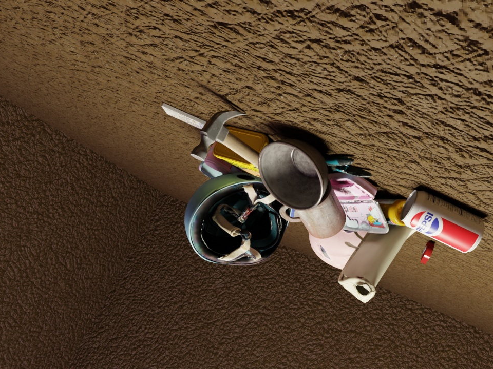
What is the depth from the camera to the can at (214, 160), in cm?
112.1
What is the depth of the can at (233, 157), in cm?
101.3
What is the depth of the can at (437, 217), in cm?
83.8
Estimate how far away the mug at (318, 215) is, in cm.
96.3
